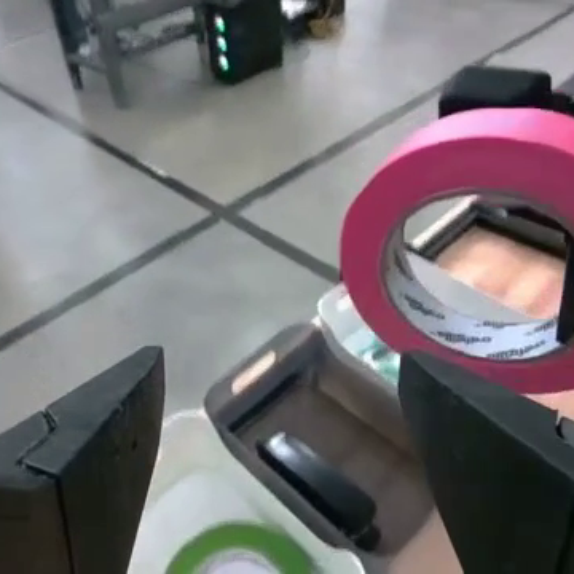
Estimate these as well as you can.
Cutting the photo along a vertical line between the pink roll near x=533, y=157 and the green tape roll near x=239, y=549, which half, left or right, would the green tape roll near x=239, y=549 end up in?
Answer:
Left.
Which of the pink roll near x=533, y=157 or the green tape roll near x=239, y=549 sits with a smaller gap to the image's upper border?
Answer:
The pink roll.
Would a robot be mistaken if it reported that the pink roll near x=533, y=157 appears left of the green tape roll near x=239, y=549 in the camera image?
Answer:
Yes.
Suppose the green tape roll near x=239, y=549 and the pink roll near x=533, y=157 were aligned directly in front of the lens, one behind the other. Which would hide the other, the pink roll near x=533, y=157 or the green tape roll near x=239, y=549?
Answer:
The pink roll.
